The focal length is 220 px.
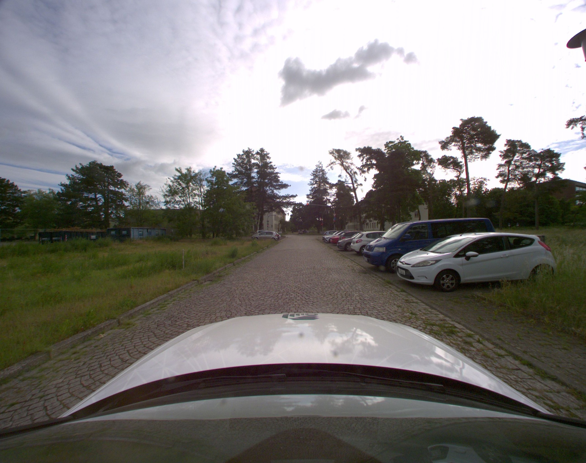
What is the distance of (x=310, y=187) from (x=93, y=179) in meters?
58.3

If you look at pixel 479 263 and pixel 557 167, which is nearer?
pixel 479 263

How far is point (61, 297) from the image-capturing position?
4850mm

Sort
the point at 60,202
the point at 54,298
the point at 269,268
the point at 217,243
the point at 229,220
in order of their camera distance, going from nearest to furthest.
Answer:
the point at 54,298 < the point at 269,268 < the point at 217,243 < the point at 229,220 < the point at 60,202

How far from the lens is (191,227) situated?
96.3 ft

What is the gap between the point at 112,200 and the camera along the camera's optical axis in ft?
176

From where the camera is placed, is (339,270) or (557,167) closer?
(339,270)

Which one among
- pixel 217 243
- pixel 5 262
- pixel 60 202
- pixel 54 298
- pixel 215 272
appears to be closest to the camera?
pixel 54 298

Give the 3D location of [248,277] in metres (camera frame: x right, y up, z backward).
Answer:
(-1.64, -1.57, -7.34)

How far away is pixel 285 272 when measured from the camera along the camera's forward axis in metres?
7.95

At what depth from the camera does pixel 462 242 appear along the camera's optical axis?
5.87 meters

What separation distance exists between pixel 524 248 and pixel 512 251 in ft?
1.21

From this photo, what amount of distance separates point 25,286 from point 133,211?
57.0 meters

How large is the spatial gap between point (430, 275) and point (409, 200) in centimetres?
4224

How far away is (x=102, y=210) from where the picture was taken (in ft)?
161

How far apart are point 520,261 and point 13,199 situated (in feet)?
308

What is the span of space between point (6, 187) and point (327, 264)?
90.0 metres

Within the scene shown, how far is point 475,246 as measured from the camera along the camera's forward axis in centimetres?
679

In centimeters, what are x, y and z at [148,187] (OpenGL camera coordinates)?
(-3864, 1106, -5702)

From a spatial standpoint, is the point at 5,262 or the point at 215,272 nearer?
the point at 215,272

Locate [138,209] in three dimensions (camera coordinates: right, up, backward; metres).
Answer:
(-38.10, 4.93, -52.60)

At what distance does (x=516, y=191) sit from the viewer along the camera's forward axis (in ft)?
169

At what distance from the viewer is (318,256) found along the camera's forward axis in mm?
12971
